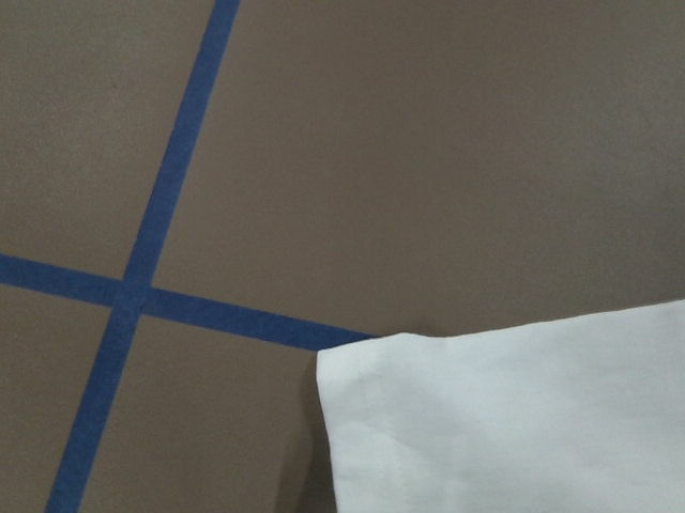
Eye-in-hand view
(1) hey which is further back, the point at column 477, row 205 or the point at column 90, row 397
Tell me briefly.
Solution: Probably the point at column 477, row 205.
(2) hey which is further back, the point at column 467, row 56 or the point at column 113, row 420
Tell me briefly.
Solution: Probably the point at column 467, row 56.
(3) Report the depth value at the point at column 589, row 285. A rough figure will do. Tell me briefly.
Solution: Roughly 19 cm from the viewpoint.
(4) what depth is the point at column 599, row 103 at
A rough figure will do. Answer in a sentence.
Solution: The camera is 21 cm from the point at column 599, row 103.
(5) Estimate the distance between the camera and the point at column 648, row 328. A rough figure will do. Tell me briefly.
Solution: 18 cm or so.
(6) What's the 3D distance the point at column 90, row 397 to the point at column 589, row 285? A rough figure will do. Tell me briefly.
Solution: Looks like 18 cm.
